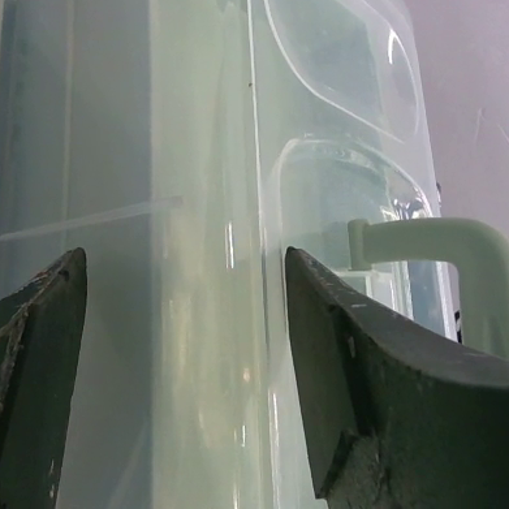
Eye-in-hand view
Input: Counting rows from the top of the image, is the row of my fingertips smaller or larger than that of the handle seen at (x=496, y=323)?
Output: smaller
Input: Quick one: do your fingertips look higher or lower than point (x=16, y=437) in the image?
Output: higher
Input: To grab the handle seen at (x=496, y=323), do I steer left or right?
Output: right
